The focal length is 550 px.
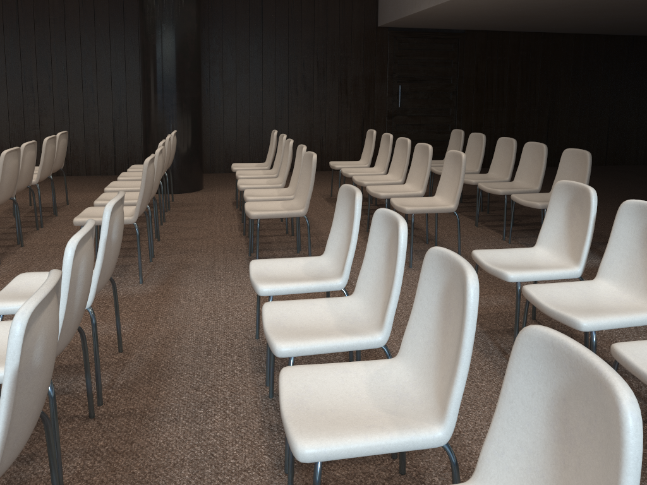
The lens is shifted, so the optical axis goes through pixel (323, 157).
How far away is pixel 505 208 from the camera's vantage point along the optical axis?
17.0ft

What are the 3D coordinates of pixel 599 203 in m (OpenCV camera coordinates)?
(3.48, 0.59, 6.98)

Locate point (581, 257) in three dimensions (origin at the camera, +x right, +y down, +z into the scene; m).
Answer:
(1.35, 0.53, 2.90)

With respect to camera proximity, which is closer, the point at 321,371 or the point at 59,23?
the point at 321,371

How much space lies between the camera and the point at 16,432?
1317mm

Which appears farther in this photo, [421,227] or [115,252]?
[421,227]

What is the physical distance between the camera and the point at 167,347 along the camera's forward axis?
300 cm

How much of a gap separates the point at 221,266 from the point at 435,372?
289cm

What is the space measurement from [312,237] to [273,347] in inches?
127

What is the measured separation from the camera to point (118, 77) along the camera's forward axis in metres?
8.65

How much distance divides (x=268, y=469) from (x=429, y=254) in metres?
1.02

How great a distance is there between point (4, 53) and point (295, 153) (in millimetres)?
4684

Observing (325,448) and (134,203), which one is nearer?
(325,448)

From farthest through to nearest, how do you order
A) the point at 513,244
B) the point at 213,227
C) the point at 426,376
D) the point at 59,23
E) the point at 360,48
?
the point at 360,48, the point at 59,23, the point at 213,227, the point at 513,244, the point at 426,376

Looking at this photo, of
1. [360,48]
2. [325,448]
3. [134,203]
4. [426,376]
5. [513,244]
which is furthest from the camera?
[360,48]

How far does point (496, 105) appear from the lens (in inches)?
394

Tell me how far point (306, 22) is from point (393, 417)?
8124mm

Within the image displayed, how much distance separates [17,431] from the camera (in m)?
1.32

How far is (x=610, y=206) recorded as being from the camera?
683 centimetres

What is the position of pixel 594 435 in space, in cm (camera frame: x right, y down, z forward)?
(51, 52, 103)

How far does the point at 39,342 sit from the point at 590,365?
1.23 m

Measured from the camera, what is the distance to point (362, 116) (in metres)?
9.54

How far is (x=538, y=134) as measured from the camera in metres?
10.2
